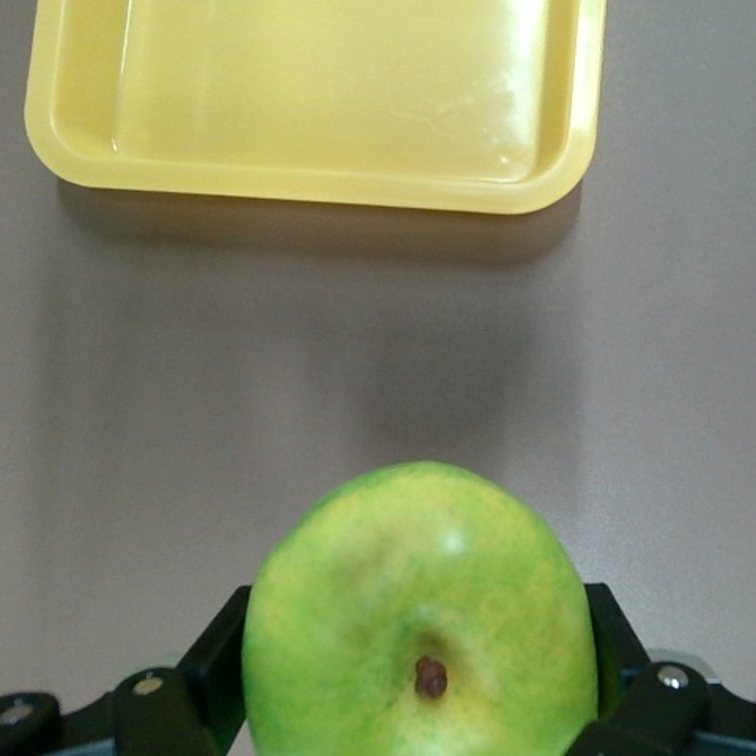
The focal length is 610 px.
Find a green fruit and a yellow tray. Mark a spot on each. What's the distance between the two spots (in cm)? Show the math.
Green fruit: pixel (422, 616), depth ~ 10.8 cm
Yellow tray: pixel (323, 98), depth ~ 29.8 cm
Offset across the image ~ 19.1 cm
Depth offset = 29.8 - 10.8 = 19.0 cm
Straight-line distance = sqrt(offset across the image**2 + depth offset**2) = sqrt(19.1**2 + 19.0**2) = 26.9 cm
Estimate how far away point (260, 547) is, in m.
0.288
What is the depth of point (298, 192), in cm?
26.7
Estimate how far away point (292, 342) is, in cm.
29.5
